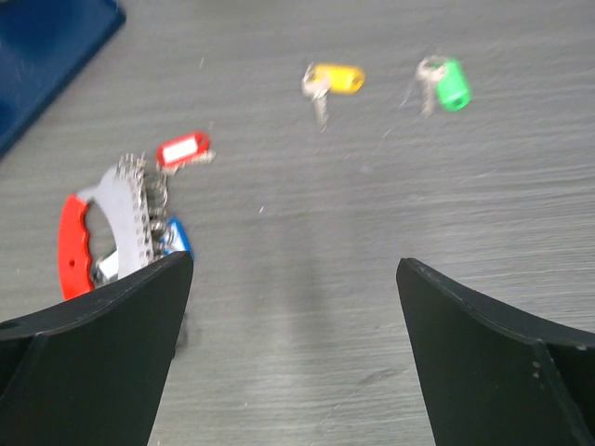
[request] Along the direction of approach, how far does the yellow key seen at (348, 78) lie ahead of the tips (centimetres)?
[reply] 22.2 cm
[request] Does the direction the gripper faces take it within 3.3 cm of the yellow key seen at (348, 78)?
[reply] no
